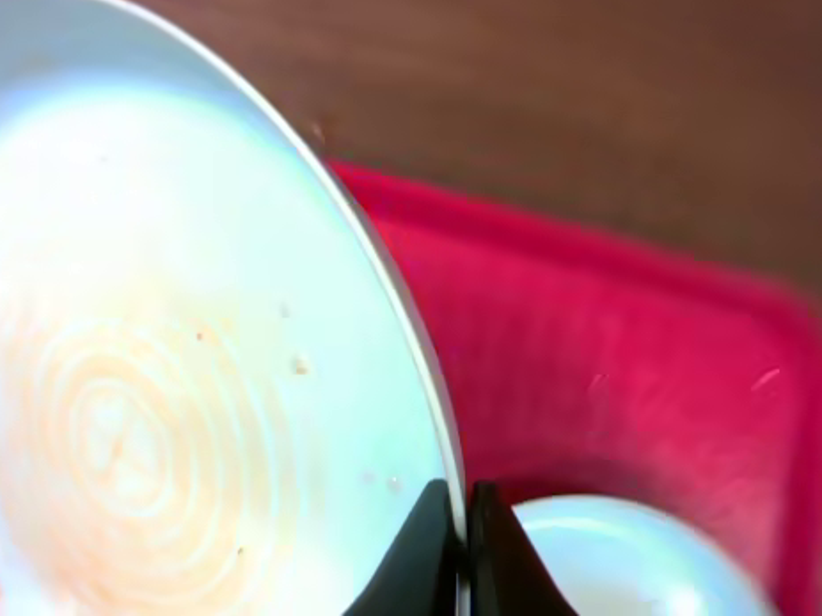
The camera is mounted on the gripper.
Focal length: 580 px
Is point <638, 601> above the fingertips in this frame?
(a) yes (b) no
(b) no
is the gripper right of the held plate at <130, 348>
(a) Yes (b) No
(a) Yes
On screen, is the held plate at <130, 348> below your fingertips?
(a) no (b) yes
(a) no
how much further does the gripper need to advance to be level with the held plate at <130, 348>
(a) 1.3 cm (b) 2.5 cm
(b) 2.5 cm
